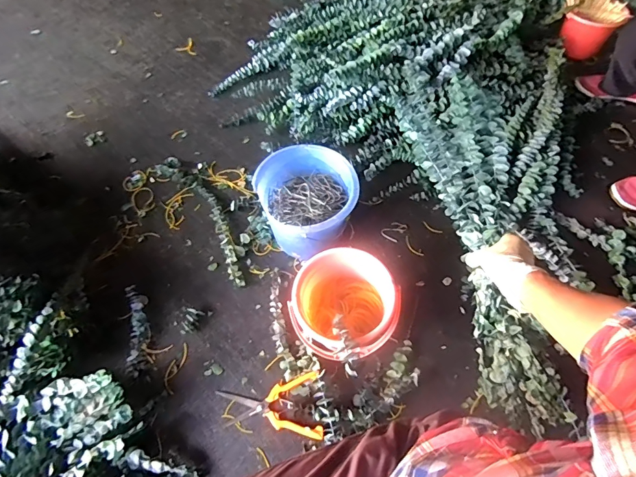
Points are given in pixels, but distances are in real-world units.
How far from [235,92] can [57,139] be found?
0.54m

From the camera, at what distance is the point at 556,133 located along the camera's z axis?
39.61 inches

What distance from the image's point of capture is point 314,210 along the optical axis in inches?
33.93

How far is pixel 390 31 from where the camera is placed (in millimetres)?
1110

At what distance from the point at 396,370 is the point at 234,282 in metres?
0.41

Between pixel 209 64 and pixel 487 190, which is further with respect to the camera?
pixel 209 64

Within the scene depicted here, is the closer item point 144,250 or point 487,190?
point 487,190

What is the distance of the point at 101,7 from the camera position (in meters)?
1.46

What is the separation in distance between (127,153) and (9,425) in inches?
28.78

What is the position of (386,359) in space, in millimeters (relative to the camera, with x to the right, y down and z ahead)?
(145, 254, 817)

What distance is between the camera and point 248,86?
46.10 inches

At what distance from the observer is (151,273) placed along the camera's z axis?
949 millimetres

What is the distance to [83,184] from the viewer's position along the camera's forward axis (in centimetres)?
108.4

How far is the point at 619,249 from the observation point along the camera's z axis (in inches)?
35.81

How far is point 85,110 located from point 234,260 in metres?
0.74

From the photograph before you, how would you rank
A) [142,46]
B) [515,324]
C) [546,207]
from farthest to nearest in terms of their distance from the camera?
1. [142,46]
2. [546,207]
3. [515,324]

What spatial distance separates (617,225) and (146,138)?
1.29 m

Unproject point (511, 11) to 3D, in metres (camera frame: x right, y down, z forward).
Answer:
(0.573, -0.671, 1.147)

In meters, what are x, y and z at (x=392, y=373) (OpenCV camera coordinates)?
(0.153, 0.275, 0.797)

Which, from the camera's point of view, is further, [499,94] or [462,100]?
[499,94]

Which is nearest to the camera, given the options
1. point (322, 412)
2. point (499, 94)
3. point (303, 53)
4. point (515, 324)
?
point (515, 324)

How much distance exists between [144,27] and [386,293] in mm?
1311

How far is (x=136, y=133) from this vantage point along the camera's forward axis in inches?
46.34
